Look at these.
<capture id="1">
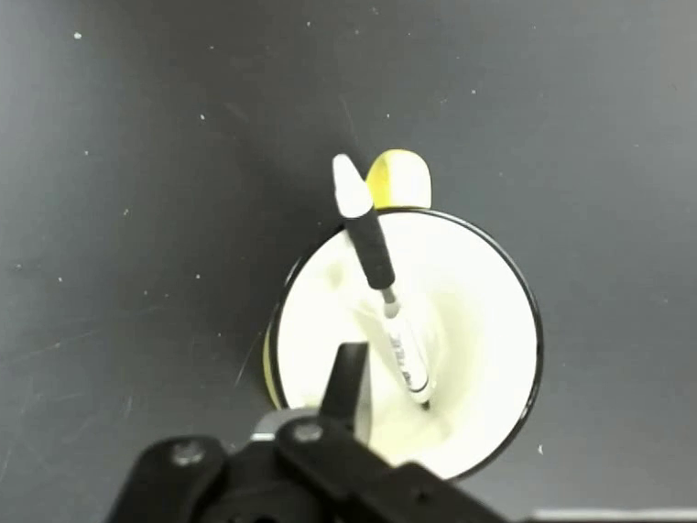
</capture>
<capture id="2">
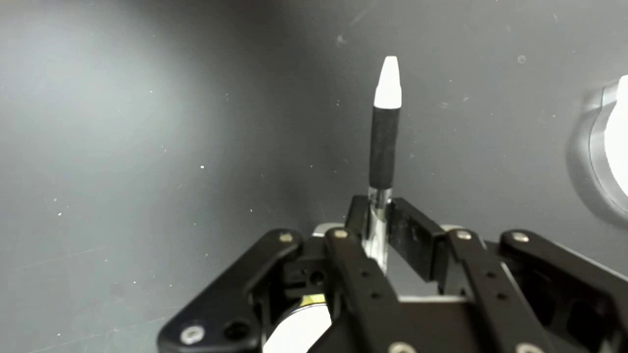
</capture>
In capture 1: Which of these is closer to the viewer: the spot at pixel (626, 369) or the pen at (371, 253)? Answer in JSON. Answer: {"result": "pen at (371, 253)"}
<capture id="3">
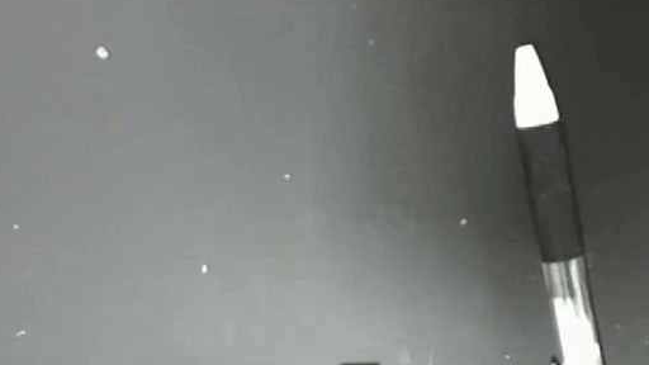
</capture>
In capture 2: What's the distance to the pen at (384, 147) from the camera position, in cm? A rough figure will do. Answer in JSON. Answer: {"result_cm": 15}
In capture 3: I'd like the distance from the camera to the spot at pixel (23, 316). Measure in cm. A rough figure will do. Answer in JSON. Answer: {"result_cm": 26}
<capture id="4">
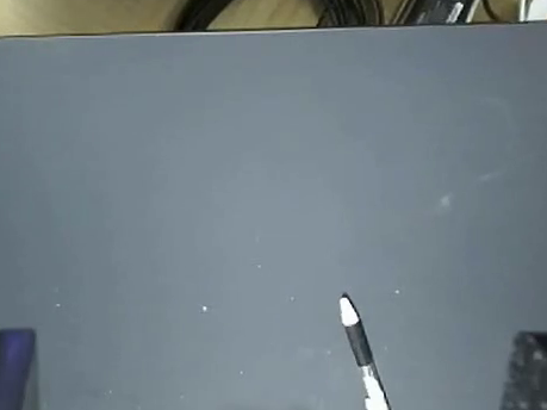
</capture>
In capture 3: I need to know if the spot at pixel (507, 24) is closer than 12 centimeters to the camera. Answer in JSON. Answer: {"result": false}
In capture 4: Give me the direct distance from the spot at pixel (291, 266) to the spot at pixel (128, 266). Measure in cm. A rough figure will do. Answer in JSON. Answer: {"result_cm": 13}
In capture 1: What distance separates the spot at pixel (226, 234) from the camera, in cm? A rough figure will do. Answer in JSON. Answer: {"result_cm": 30}
